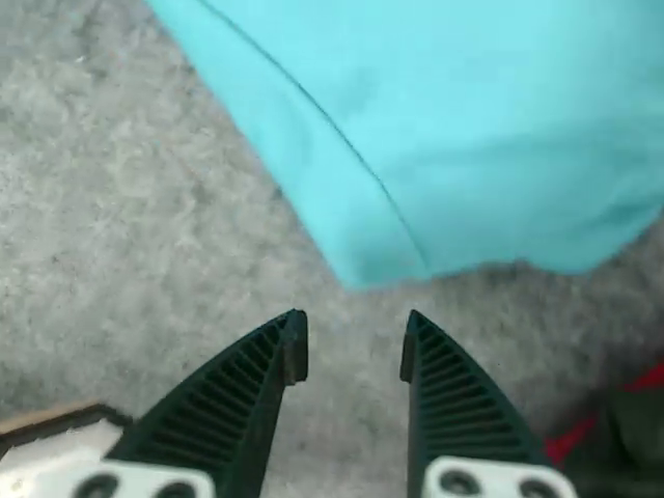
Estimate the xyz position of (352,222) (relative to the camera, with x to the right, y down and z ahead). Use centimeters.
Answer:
(0.4, -0.9, 15.7)

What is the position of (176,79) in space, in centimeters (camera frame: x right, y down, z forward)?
(-4.9, -5.0, 13.9)

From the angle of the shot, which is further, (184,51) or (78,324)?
(78,324)

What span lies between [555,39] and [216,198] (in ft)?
0.371

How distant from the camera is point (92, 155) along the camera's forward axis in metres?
0.148

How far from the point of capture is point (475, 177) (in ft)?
0.496

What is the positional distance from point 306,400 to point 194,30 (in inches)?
5.40

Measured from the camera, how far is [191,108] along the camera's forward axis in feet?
0.467

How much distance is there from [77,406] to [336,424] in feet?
0.342

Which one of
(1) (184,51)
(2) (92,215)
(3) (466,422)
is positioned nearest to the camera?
(3) (466,422)

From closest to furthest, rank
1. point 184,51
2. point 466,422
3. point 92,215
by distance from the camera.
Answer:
point 466,422, point 184,51, point 92,215

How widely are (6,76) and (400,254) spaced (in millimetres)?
134

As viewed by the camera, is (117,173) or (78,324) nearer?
(117,173)

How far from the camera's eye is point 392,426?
0.635ft

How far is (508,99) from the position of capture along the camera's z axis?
0.141 meters

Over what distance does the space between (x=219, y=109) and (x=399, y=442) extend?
5.85 inches

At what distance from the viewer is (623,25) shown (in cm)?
13.3

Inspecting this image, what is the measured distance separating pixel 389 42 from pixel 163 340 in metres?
0.130

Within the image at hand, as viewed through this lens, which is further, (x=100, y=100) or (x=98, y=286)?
(x=98, y=286)

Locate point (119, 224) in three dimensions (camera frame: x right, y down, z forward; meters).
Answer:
(-0.074, -0.008, 0.158)

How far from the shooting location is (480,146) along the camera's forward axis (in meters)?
0.147

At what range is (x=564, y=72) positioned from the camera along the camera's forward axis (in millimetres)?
138

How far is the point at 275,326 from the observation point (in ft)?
0.403
